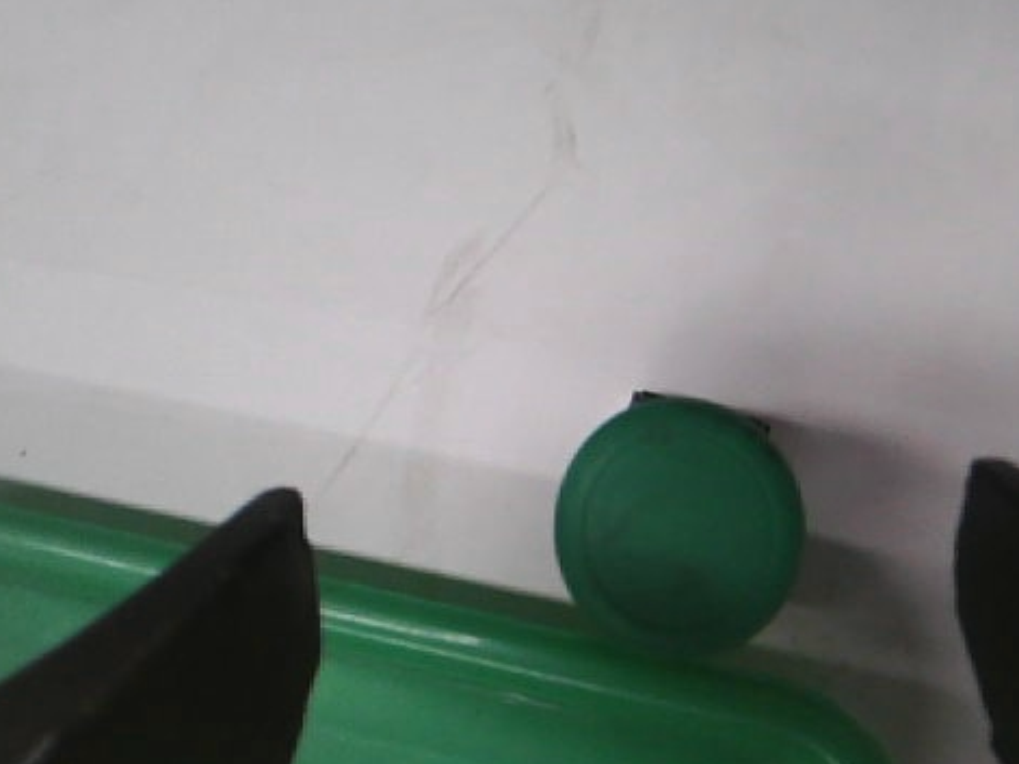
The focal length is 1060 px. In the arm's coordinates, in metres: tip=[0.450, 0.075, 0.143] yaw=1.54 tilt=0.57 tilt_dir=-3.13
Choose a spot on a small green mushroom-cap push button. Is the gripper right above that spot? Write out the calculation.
Small green mushroom-cap push button: pixel (678, 511)
Going straight down, the gripper lands at: (660, 538)
Error right in the picture ≈ 0.003 m
Error up in the picture ≈ 0.004 m
Picture right, in the arm's axes = (cos(yaw), sin(yaw)) = (cos(1.54), sin(1.54)) = (0.031, 1.000)
Picture up, in the arm's axes = (-sin(yaw), cos(yaw)) = (-1.000, 0.031)
Move = error right × picture right + error up × picture up = 0.003 × (0.031, 1.000) + 0.004 × (-1.000, 0.031) = (-0.004, 0.003) m
New position = tip + move = (0.450, 0.075) + (-0.004, 0.003) = (0.446, 0.078) m
Distance to move = √((-0.004)² + 0.003²) = 0.005 m
Lined up (within 0.02 m)? 0.005 < 0.02, so yes
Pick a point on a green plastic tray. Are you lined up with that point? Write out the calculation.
Green plastic tray: pixel (455, 706)
Going straight down, the gripper lands at: (660, 538)
Error right in the picture ≈ -0.047 m
Error up in the picture ≈ -0.036 m
Picture right, in the arm's axes = (cos(yaw), sin(yaw)) = (cos(1.54), sin(1.54)) = (0.031, 1.000)
Picture up, in the arm's axes = (-sin(yaw), cos(yaw)) = (-1.000, 0.031)
Move = error right × picture right + error up × picture up = -0.047 × (0.031, 1.000) + (-0.036) × (-1.000, 0.031) = (0.035, -0.048) m
New position = tip + move = (0.450, 0.075) + (0.035, -0.048) = (0.485, 0.027) m
Distance to move = √(0.035² + (-0.048)²) = 0.059 m
Lined up (within 0.02 m)? 0.059 ≥ 0.02, so no
